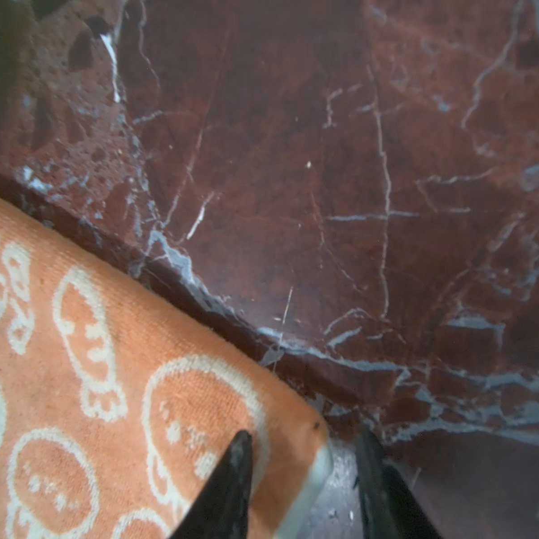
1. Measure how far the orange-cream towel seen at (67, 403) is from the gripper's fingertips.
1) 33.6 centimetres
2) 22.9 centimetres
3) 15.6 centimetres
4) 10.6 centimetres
4
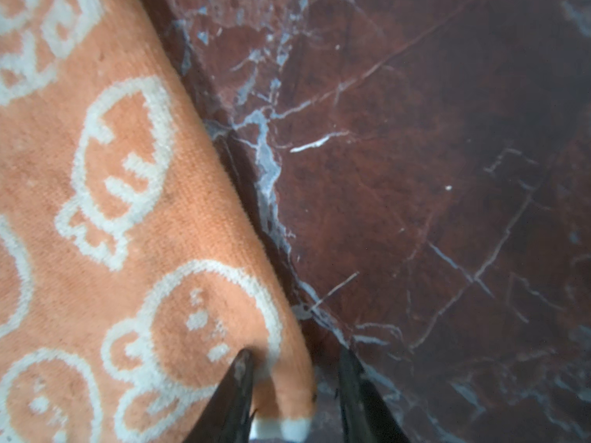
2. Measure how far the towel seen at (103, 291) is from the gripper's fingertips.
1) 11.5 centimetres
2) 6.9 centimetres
2
